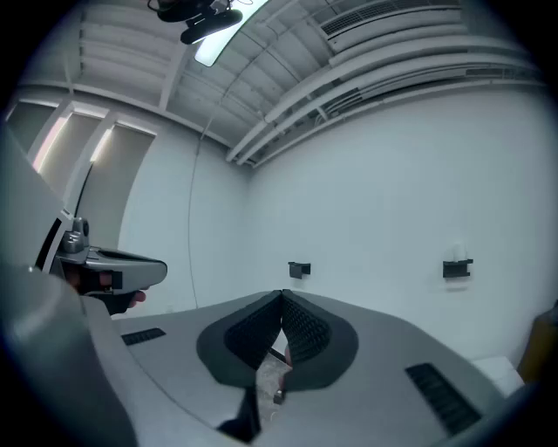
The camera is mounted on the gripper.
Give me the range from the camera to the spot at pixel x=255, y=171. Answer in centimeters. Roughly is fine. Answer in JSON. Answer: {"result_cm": 202}
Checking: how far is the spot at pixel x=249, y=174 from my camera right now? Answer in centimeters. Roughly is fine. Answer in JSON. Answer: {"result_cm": 199}
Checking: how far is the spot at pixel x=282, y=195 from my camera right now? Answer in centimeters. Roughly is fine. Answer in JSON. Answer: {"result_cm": 149}
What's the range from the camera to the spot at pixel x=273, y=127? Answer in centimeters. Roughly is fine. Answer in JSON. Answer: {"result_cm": 126}
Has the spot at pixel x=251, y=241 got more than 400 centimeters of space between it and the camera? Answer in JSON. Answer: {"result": false}
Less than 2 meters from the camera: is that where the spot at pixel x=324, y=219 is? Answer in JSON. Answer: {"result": true}
